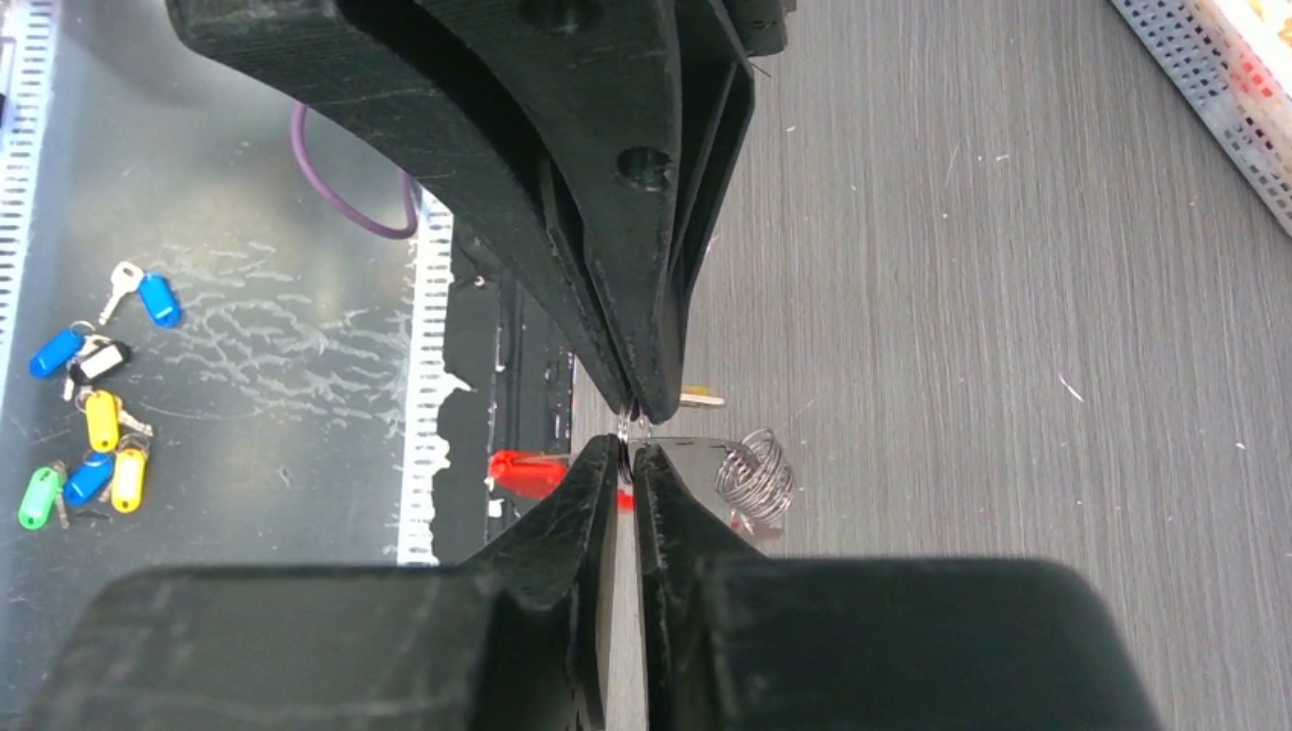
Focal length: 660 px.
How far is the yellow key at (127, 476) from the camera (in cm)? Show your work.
Physical size ~ 5.2 cm
Endpoints: (122, 512), (132, 446)
Apparent size = sqrt((132 - 122)**2 + (512 - 446)**2) = 67 px
Distance = focal length * physical size / apparent size = 660 * 5.2 / 67 = 51.2 cm
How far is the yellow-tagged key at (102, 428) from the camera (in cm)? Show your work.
Physical size ~ 4.7 cm
Endpoints: (100, 391), (104, 451)
Apparent size = sqrt((104 - 100)**2 + (451 - 391)**2) = 60 px
Distance = focal length * physical size / apparent size = 660 * 4.7 / 60 = 51.7 cm
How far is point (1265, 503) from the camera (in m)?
0.469
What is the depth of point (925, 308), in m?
0.501
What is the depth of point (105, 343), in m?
0.524
